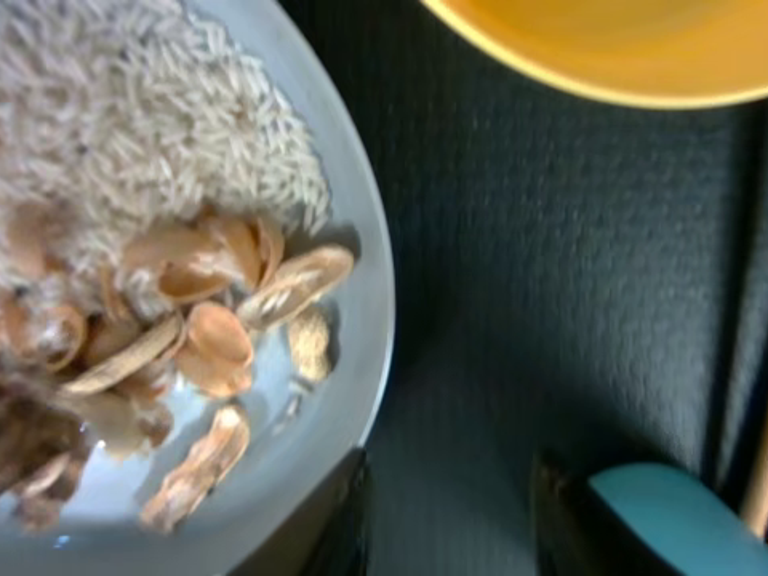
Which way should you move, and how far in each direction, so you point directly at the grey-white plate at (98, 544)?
The end effector points straight at the grey-white plate at (98, 544) after shifting 10.4cm to the left and 6.1cm down.
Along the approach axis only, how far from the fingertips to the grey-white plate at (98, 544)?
For the fingertips to be even with the grey-white plate at (98, 544), the arm must advance 3.1cm.
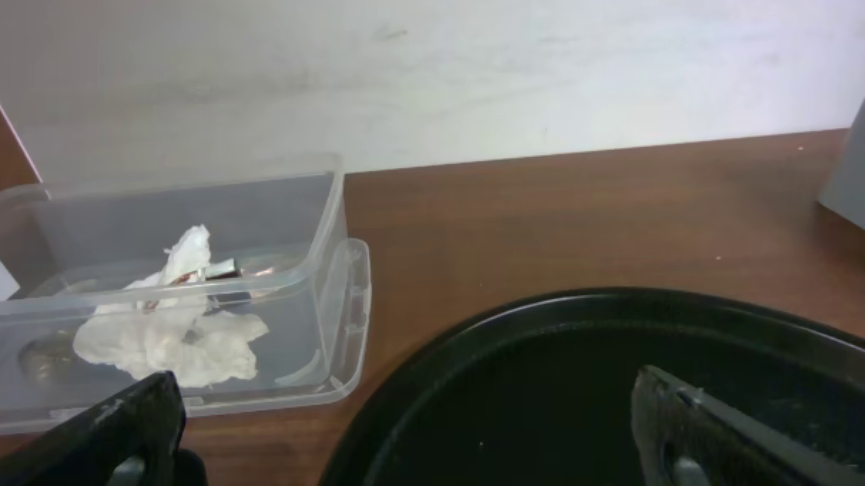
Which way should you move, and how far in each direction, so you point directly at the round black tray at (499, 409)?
The end effector points straight at the round black tray at (499, 409) after shifting 5.4cm to the right and 14.9cm down.
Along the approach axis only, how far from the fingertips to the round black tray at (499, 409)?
For the fingertips to be even with the round black tray at (499, 409), the arm must advance 13.4cm.
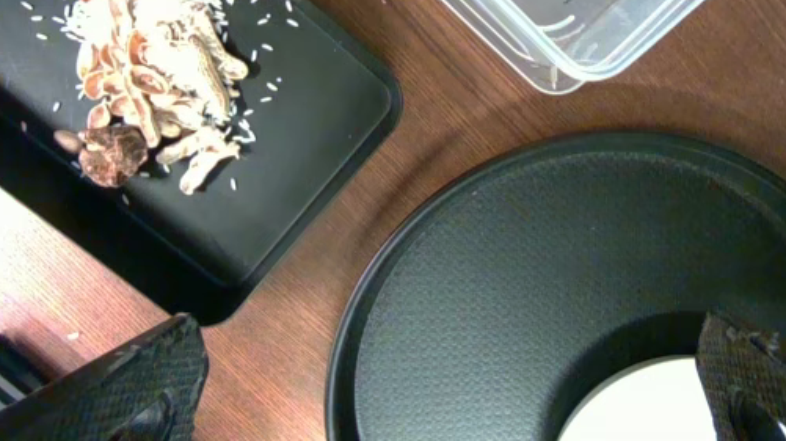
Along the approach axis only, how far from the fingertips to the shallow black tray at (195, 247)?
For the fingertips to be even with the shallow black tray at (195, 247), the arm must advance 19.3cm.
